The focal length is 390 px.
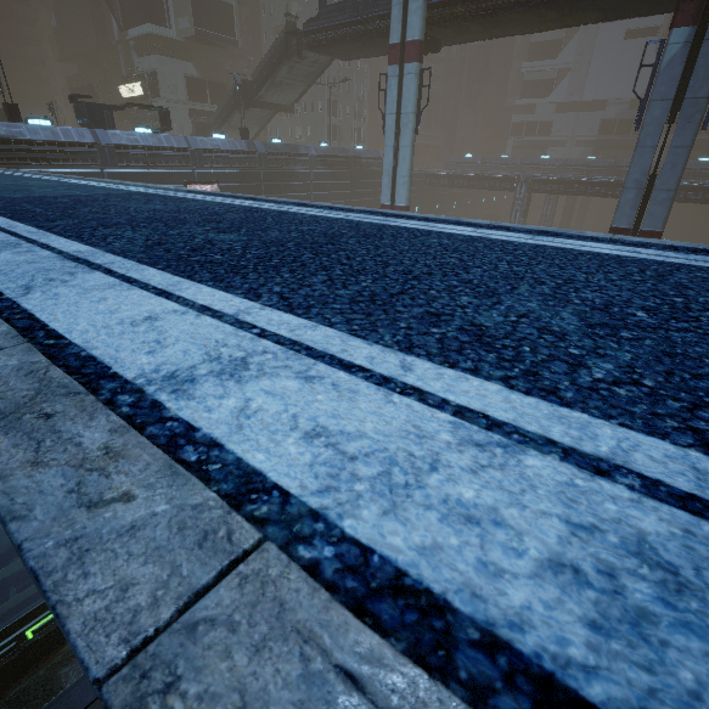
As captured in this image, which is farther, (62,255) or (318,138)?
(318,138)

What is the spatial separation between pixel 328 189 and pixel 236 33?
75.8ft

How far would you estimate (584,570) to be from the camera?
0.68 meters

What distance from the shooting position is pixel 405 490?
845mm

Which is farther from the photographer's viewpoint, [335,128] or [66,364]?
[335,128]

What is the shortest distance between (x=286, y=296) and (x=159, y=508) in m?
1.37

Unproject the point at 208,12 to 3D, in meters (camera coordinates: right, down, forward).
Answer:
(-15.41, -36.11, 40.43)

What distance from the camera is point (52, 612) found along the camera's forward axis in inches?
24.9

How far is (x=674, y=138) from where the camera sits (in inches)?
671

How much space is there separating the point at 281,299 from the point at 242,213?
11.5 feet

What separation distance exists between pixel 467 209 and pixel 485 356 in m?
72.6

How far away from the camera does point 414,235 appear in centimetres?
378

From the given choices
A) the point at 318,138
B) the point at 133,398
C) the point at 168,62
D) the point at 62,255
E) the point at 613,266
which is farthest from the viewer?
the point at 318,138

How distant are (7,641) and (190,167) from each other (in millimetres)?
27210

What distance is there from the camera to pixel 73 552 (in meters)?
0.66

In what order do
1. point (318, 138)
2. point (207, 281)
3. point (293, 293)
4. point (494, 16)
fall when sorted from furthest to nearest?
point (318, 138)
point (494, 16)
point (207, 281)
point (293, 293)

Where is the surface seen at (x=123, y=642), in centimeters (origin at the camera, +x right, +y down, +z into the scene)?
(-32, 39, 54)

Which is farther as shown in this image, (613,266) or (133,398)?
(613,266)

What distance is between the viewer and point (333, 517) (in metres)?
0.80

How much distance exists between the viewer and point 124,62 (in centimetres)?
4350

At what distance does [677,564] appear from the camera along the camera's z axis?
2.27 feet

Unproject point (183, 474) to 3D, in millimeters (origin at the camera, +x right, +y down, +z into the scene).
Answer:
(-359, 251, 819)

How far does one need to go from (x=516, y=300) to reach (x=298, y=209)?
420 cm
